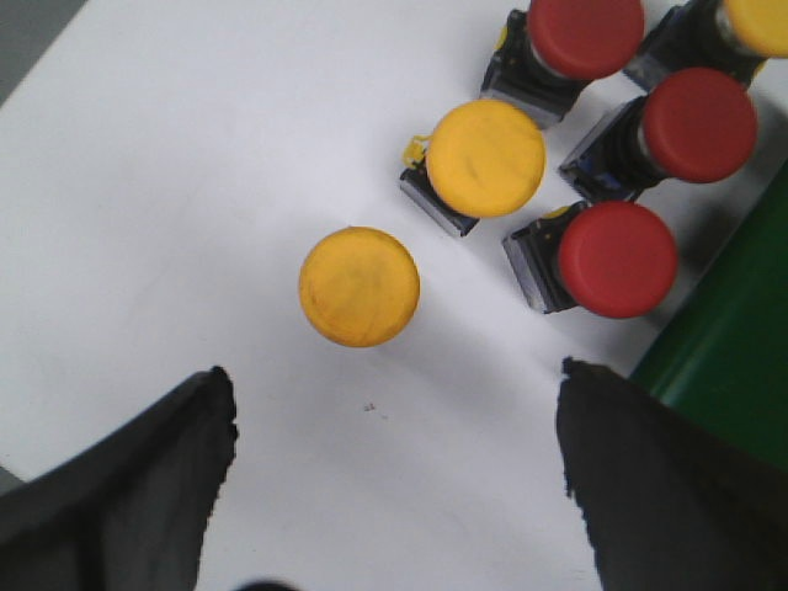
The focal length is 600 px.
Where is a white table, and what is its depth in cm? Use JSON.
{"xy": [161, 185], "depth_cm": 25.7}
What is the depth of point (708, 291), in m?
0.211
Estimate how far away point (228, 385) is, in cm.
12.0
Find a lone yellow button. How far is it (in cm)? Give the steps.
Pixel: (358, 287)
Edges: (299, 286), (420, 286)
Size in the image = 420 − 299 = 121 px
True size ≈ 3.9 cm
Distance = focal length × true size ÷ size in the image = 600 × 3.9 ÷ 121 = 19.3 cm
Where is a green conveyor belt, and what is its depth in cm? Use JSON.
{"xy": [727, 357], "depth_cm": 20.8}
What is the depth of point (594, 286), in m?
0.196
